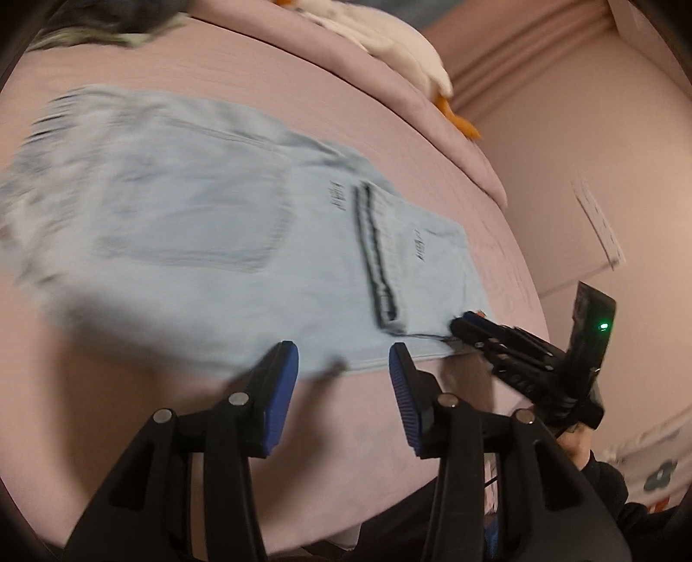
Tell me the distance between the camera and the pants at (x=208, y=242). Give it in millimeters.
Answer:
131 mm.
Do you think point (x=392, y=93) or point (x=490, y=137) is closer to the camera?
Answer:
Point (x=392, y=93).
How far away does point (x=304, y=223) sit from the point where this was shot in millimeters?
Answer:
184 mm.
